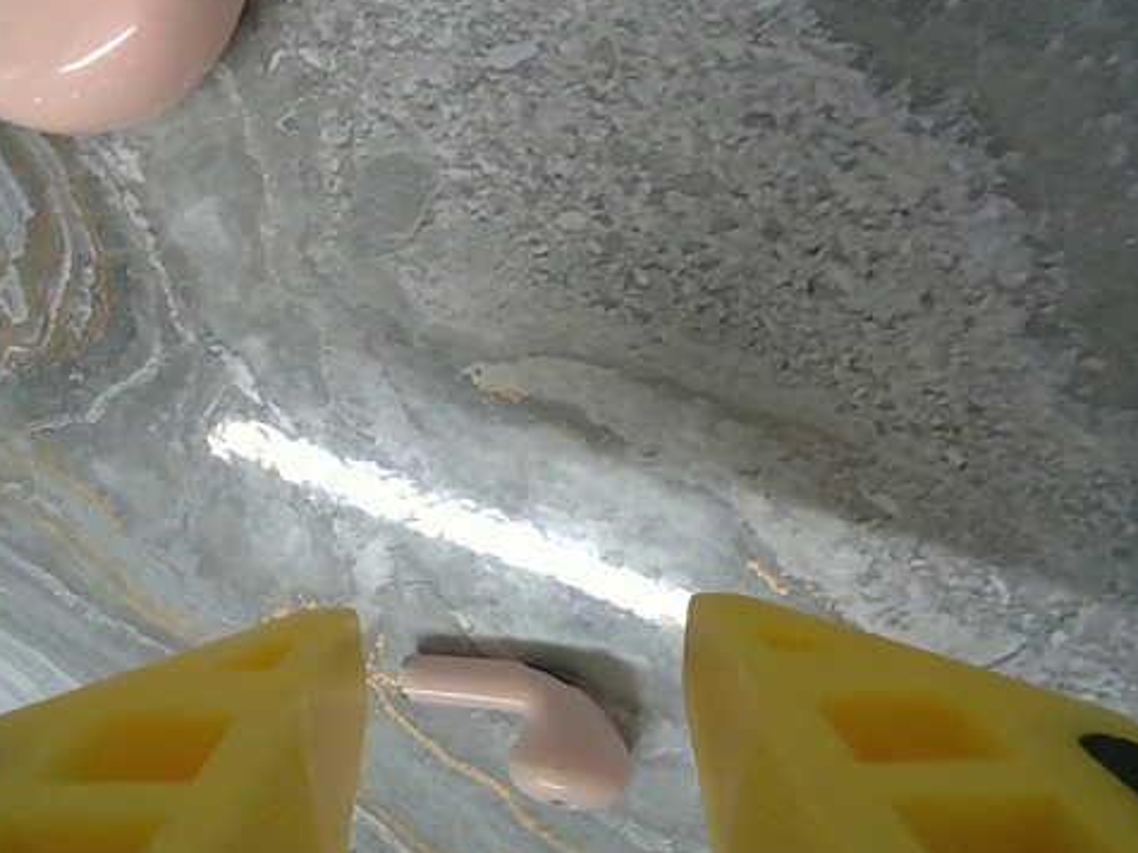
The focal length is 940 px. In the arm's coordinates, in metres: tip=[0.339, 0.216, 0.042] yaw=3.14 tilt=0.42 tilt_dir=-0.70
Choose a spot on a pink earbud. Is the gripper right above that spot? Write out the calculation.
Pink earbud: at (570, 761)
Going straight down, the gripper lands at: (590, 531)
Offset right in the picture: about -0.001 m
Offset up in the picture: about -0.027 m
Picture right, in the arm's axes = (cos(yaw), sin(yaw)) = (cos(3.14), sin(3.14)) = (-1.000, 0.002)
Picture up, in the arm's axes = (-sin(yaw), cos(yaw)) = (-0.002, -1.000)
Move = offset right * picture right + offset up * picture up = -0.001 * (-1.000, 0.002) + (-0.027) * (-0.002, -1.000) = (0.001, 0.027) m
Target = tip + move = (0.339, 0.216) + (0.001, 0.027) = (0.340, 0.243) m
Length of the move = sqrt(0.001^2 + 0.027^2) = 0.027 m
Lined up (within 0.02 m)? 0.027 >= 0.02, so no
